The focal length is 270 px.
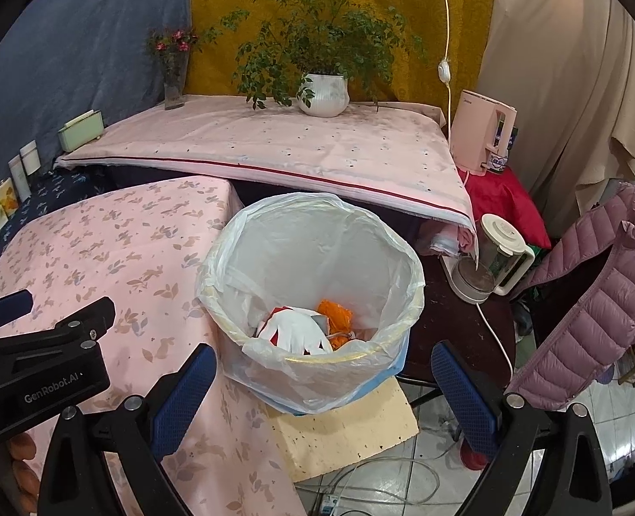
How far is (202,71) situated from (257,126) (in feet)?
2.464

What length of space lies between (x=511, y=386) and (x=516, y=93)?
2.981 ft

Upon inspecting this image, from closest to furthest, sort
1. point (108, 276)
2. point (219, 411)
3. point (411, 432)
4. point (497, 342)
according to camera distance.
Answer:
point (219, 411) → point (108, 276) → point (411, 432) → point (497, 342)

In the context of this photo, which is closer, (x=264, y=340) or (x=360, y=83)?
(x=264, y=340)

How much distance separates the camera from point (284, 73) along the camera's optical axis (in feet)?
2.133

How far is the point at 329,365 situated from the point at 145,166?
596mm

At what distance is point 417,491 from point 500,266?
2.573ft

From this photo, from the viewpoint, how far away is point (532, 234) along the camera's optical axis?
590 mm

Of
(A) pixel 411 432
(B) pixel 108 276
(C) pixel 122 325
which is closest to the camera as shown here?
(C) pixel 122 325

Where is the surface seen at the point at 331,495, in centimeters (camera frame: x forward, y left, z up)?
(60.1, -3.9, -75.5)

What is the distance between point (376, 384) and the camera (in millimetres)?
283

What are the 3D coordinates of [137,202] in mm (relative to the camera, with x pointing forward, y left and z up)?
(410, 335, 107)

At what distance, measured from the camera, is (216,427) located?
17.7 cm

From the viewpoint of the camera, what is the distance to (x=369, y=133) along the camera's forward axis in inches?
24.88

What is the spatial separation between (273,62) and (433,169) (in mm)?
531

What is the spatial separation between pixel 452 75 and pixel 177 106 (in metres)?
1.121

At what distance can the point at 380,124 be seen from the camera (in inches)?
28.09

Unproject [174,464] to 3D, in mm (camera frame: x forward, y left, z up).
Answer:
(138, 113, -157)

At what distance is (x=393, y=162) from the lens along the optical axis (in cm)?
49.5

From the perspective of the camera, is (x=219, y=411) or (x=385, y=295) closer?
(x=219, y=411)

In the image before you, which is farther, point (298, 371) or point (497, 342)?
point (497, 342)

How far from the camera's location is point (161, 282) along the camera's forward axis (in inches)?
10.85

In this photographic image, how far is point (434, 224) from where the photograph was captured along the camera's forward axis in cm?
44.9
